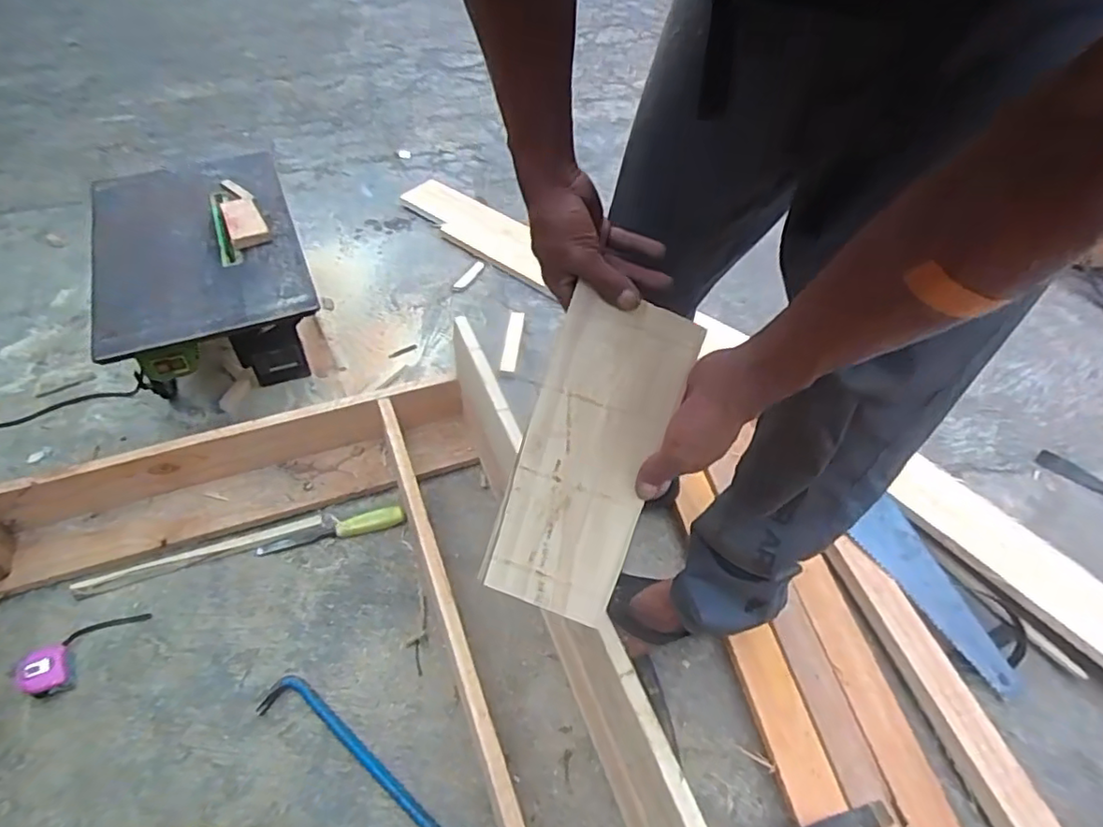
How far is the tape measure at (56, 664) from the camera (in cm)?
82.4
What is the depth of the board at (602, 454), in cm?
53.0
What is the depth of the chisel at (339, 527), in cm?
95.3
